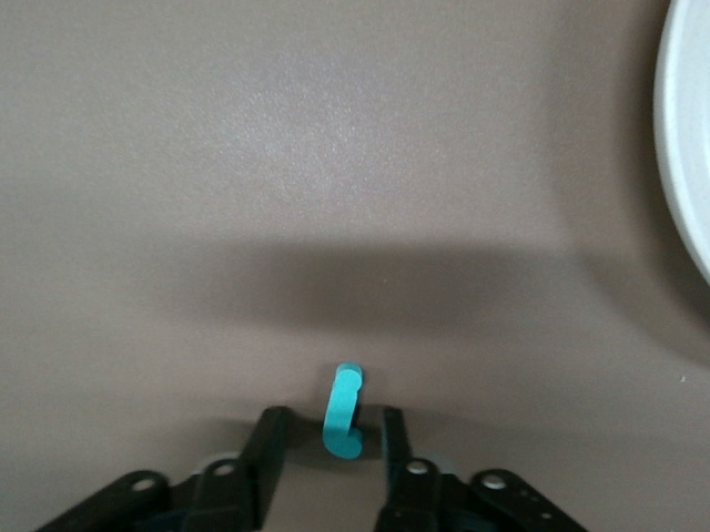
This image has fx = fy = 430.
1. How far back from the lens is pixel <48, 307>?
15.4 centimeters
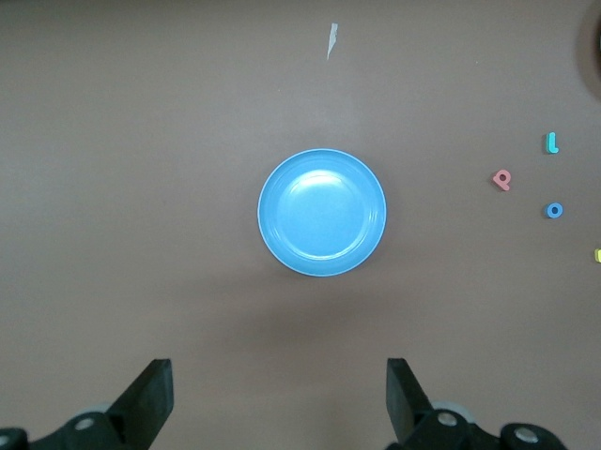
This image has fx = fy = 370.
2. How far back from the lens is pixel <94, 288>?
59.5 centimeters
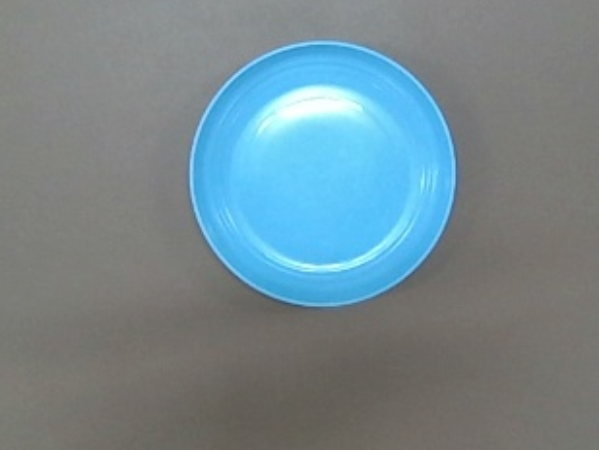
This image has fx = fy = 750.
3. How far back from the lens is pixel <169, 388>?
60.2 centimeters
